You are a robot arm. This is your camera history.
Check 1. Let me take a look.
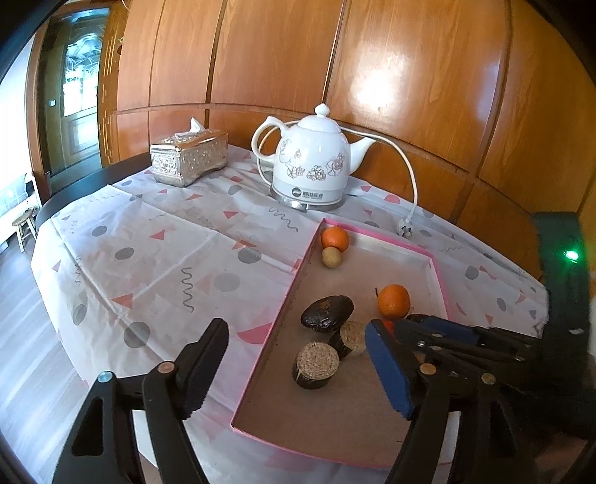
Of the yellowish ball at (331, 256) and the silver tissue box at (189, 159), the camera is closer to the yellowish ball.
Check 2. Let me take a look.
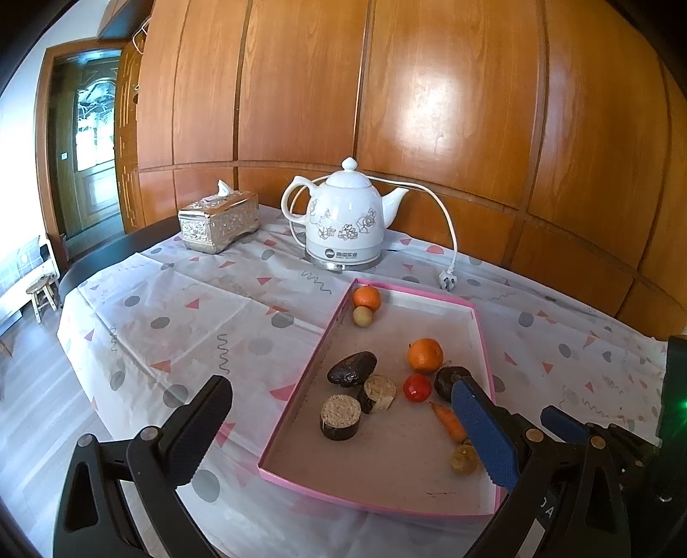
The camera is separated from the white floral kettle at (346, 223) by 42.3 cm.
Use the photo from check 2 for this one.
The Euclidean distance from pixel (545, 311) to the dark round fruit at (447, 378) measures 35.7 cm.
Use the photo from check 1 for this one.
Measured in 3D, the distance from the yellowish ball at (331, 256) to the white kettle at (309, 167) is 17.5 cm.
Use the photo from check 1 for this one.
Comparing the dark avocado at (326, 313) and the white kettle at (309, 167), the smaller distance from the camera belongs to the dark avocado.
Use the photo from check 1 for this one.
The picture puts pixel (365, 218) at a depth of 41.9 cm.
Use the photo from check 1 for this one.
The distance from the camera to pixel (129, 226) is 29.9 cm.
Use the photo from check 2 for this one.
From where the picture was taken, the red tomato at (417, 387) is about 23.5 cm away.
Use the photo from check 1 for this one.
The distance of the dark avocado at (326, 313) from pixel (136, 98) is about 114.5 cm.
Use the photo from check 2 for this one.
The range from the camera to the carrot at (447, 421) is 21.4 cm.
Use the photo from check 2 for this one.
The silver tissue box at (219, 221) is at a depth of 48.1 cm.
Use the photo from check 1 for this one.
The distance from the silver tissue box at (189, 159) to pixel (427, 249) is 49.7 cm.
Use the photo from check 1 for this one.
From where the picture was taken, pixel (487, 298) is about 30.5 cm away.
